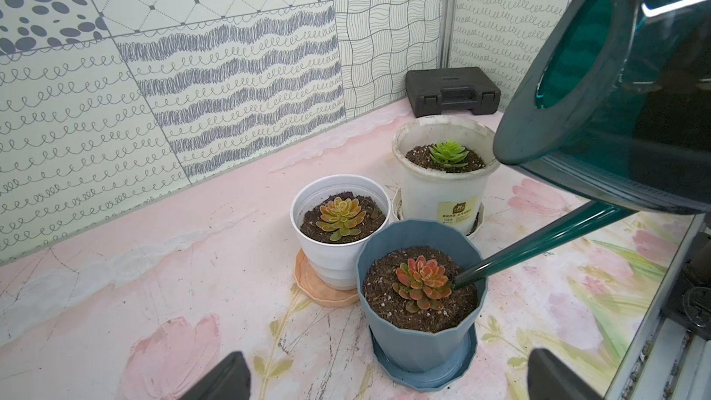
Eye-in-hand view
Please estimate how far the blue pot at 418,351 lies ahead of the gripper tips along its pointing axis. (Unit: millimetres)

127 mm

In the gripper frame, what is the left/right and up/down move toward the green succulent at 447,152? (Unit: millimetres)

93 mm right, 56 mm down

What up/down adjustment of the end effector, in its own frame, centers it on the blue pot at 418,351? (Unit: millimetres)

160 mm down

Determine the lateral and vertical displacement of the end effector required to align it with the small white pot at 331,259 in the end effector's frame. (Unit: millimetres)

69 mm left, 129 mm down

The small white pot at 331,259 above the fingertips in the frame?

yes

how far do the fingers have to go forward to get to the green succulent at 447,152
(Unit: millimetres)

380 mm

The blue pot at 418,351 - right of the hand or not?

yes

